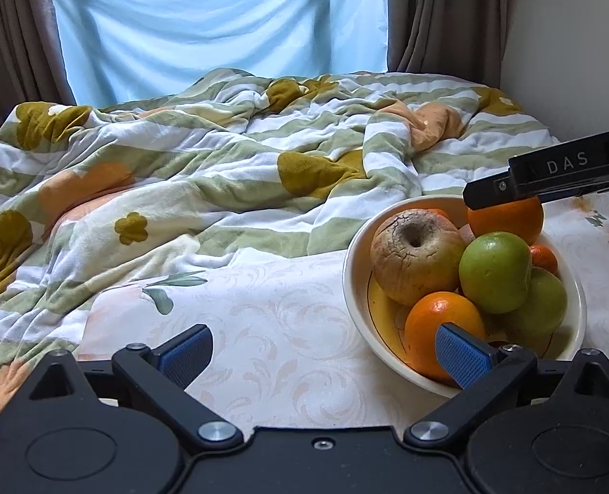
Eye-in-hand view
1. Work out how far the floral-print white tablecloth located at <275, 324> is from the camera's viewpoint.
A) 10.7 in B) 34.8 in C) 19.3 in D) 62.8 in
A
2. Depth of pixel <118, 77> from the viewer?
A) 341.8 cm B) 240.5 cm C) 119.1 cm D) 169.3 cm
C
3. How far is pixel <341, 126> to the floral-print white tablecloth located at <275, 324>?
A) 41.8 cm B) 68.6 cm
B
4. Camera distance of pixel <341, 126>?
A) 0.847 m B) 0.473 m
A
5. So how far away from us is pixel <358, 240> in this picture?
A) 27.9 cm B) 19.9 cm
A
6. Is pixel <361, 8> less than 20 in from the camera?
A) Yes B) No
B
